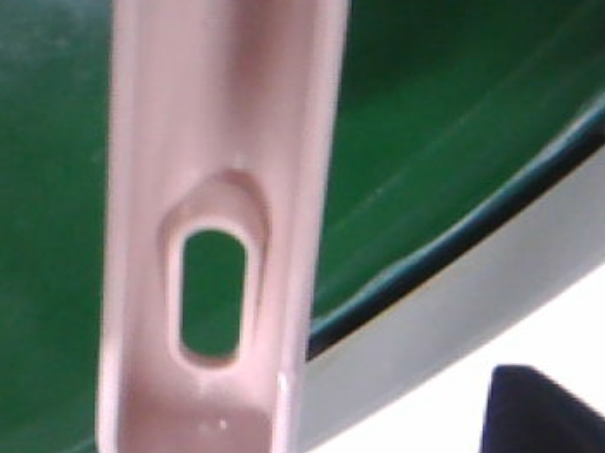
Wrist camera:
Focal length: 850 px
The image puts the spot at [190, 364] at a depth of 14.5 centimetres.
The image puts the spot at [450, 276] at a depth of 21.5 centimetres.
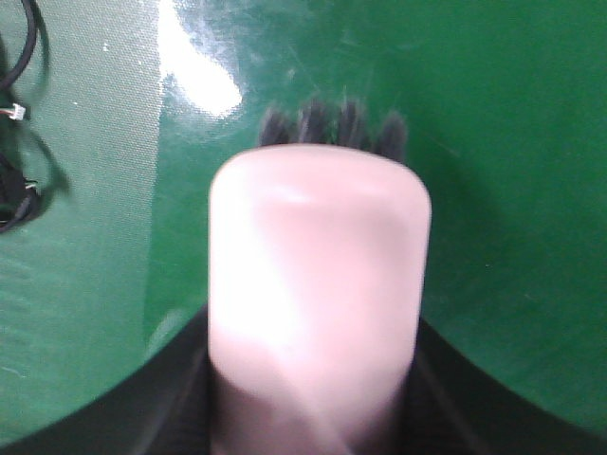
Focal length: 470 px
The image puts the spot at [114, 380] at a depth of 25.8 centimetres.
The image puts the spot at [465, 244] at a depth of 22.1 centimetres.
